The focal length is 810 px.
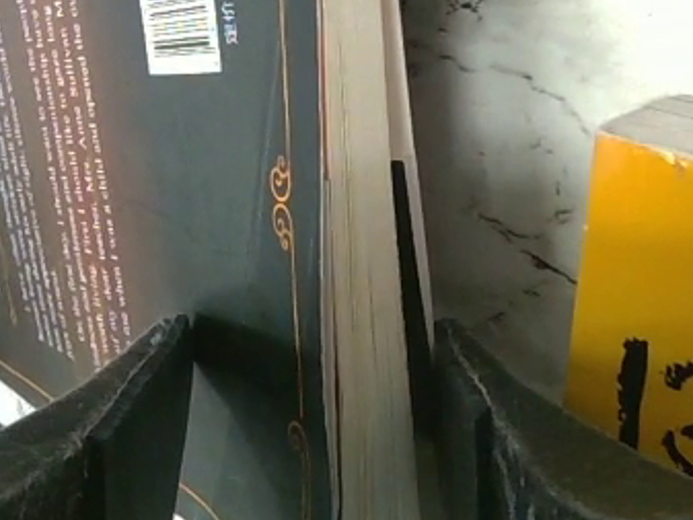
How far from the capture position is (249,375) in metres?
0.142

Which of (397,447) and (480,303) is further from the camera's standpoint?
(480,303)

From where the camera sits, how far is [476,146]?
0.441 ft

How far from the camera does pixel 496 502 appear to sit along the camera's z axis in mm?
85

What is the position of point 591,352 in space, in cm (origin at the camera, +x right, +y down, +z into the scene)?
(3.1, 1.2, 10.4)

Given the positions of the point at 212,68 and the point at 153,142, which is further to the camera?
the point at 153,142

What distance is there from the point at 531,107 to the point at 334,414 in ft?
0.182

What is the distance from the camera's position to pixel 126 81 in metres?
0.151

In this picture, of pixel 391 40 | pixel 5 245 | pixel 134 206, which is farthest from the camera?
pixel 5 245

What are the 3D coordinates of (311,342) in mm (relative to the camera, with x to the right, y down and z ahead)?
(-5, 12, 122)

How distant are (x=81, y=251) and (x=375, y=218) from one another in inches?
3.89

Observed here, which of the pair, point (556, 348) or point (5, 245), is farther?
point (5, 245)

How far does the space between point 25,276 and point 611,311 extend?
17.3 cm

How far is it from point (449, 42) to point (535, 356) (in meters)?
0.056

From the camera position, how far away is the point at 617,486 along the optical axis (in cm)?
7.4

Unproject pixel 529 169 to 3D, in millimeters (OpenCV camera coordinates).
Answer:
(29, -14, 128)

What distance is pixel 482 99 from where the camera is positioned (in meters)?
0.130

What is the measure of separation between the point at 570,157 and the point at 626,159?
31 millimetres

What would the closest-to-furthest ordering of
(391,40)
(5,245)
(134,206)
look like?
1. (391,40)
2. (134,206)
3. (5,245)

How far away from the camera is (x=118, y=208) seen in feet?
0.551

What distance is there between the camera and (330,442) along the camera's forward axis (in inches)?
4.82

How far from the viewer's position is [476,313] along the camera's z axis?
148 mm

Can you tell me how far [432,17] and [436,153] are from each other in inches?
0.92
